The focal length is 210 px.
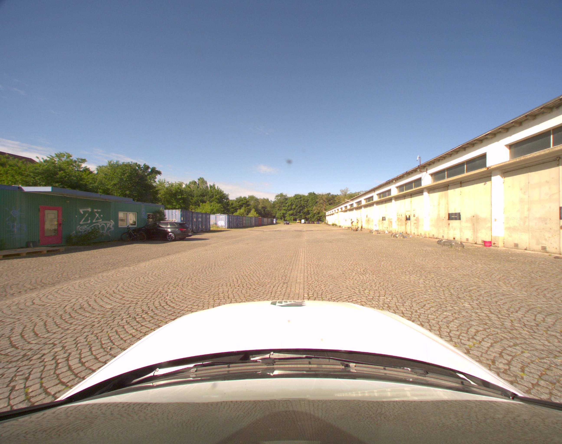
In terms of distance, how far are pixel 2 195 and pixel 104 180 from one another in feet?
127

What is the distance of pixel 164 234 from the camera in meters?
15.3

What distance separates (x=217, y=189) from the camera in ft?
262

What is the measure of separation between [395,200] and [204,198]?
61.3 meters

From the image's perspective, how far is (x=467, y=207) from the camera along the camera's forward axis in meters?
12.3

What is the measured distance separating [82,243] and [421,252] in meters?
18.2

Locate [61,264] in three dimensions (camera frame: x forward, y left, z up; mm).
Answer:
(7107, 7544, -1464)

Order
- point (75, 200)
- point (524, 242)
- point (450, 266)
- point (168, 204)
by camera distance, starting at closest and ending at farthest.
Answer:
point (450, 266) → point (524, 242) → point (75, 200) → point (168, 204)

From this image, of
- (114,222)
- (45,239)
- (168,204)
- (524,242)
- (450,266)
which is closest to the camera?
(450,266)

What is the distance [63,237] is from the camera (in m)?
11.9

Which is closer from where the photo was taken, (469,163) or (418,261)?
(418,261)

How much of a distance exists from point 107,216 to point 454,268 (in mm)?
19298

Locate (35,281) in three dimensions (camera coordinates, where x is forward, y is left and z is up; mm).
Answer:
(5361, 6353, -1515)

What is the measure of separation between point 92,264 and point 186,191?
6136 centimetres

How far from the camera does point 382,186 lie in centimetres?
2526

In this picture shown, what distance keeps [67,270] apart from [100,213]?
982 centimetres

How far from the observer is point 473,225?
11.8m

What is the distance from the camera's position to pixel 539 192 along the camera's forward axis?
8.48 meters

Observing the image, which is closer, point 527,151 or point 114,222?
point 527,151

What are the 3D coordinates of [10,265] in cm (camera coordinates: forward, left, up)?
(685, 894, -143)

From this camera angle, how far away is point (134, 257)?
8865mm

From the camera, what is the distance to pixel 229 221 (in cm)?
3887

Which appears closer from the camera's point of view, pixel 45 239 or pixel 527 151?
pixel 527 151
